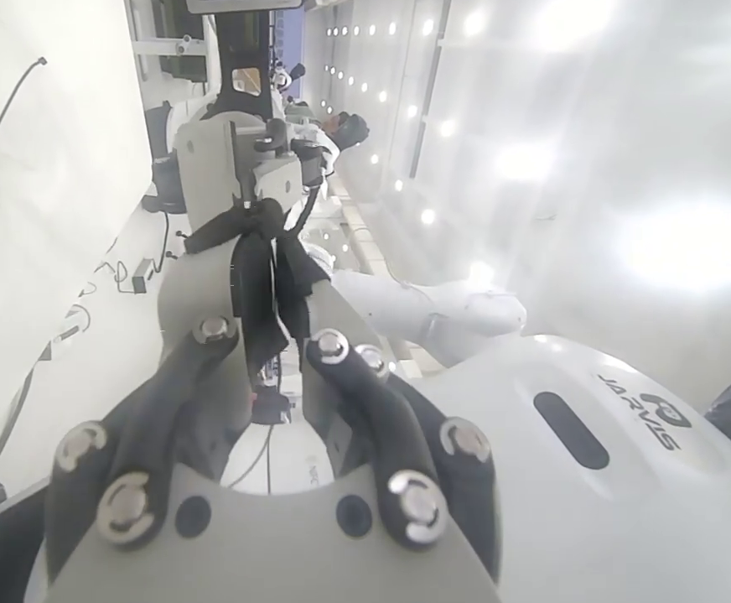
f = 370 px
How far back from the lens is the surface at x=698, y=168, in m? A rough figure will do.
3.35 meters

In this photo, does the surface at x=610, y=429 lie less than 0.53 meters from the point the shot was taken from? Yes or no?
yes

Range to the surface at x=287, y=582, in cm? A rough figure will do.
6 centimeters

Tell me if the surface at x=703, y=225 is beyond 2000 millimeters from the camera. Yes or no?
yes

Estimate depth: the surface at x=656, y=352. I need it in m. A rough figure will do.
3.82 meters

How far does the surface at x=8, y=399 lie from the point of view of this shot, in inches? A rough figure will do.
11 inches

